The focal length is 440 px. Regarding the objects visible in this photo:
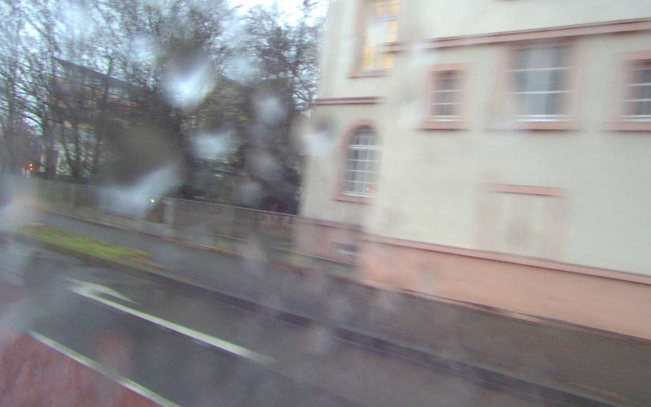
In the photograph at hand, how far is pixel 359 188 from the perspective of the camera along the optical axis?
1375 cm

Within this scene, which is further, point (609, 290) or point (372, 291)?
point (372, 291)

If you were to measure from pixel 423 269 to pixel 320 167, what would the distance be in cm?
668

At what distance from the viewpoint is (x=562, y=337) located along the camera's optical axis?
6846 mm

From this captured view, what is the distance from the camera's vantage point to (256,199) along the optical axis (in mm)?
19802

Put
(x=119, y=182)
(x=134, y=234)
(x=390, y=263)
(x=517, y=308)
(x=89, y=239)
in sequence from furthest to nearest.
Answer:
(x=119, y=182), (x=134, y=234), (x=89, y=239), (x=390, y=263), (x=517, y=308)

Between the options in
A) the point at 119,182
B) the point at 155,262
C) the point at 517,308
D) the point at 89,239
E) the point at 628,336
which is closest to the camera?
the point at 628,336

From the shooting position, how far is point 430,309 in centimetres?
785

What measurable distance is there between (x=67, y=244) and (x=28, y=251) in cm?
76

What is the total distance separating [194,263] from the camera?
9657mm

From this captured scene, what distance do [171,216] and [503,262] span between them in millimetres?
9414

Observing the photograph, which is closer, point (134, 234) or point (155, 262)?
point (155, 262)

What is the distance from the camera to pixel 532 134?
7.68 m

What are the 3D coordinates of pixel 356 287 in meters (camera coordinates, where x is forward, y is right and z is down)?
(8.90, 0.62, 1.63)

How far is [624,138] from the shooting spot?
6.98 m

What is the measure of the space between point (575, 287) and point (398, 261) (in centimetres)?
306

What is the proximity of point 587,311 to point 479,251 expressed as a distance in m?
1.88

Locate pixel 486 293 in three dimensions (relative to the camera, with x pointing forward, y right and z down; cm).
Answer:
(784, 286, 153)

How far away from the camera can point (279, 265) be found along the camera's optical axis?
10317 mm

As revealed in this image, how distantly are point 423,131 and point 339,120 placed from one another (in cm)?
574

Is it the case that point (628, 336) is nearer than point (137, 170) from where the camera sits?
Yes

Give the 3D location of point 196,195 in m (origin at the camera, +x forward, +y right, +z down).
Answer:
(31.73, -9.17, -0.53)

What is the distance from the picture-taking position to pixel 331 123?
1432 centimetres
